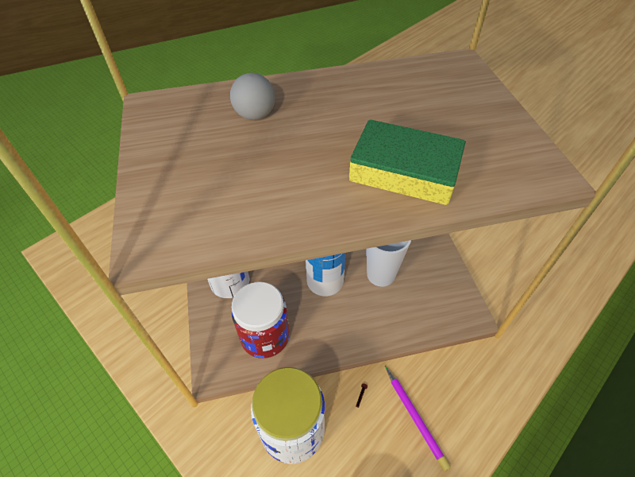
Which of these two is further from the camera: the ball seen at (x=252, y=96), the jar seen at (x=260, y=319)? Tell me briefly. -> The jar lies farther out.
Estimate depth: the pen seen at (x=418, y=422). Use inches. Tell me briefly. -> Around 22.5 in.
i need the depth for point (x=417, y=95)
Use inches. Tell me briefly. -> Somewhere near 20.4 in.
What is the depth value of point (x=428, y=279)? Use inches. Tell me briefly. -> The camera is 27.7 in from point (x=428, y=279).
Which is closer to where the photo was taken from, point (x=232, y=256) or point (x=325, y=316)? Tell me briefly. -> The nearer one is point (x=232, y=256).
Depth to point (x=340, y=328), please. Use inches. Tell me briefly. -> Approximately 25.6 in.
Say the depth of point (x=329, y=257). Use inches. Tell me briefly. -> I'd say 23.7 in.
